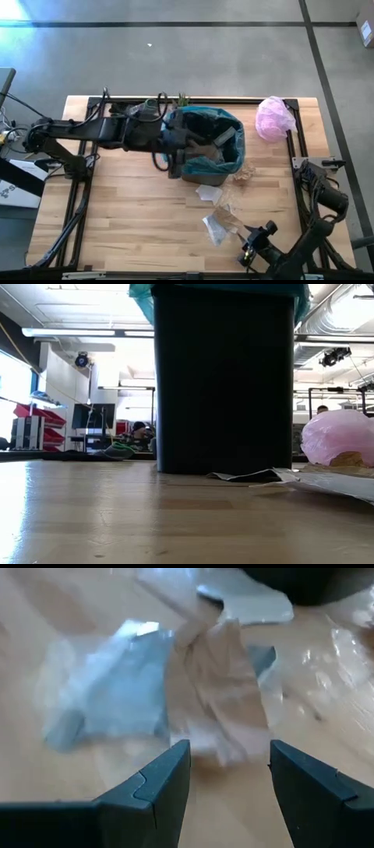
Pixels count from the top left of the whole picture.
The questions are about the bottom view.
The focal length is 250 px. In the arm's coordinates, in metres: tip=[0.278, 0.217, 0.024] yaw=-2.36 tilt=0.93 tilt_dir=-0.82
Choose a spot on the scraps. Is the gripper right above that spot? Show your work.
Scraps: at (154, 684)
Spot straight below the gripper: (223, 779)
Gap right in the picture: about -0.047 m
Gap up in the picture: about 0.066 m
Picture right, in the arm's axes = (cos(yaw), sin(yaw)) = (cos(-2.36), sin(-2.36)) = (-0.710, -0.704)
Picture up, in the arm's axes = (-sin(yaw), cos(yaw)) = (0.704, -0.710)
Move = gap right * picture right + gap up * picture up = -0.047 * (-0.710, -0.704) + 0.066 * (0.704, -0.710) = (0.080, -0.014) m
New position = tip + move = (0.278, 0.217) + (0.080, -0.014) = (0.358, 0.203) m
Distance to move = sqrt(0.080^2 + (-0.014)^2) = 0.081 m
Lined up (within 0.02 m)? 0.081 >= 0.02, so no
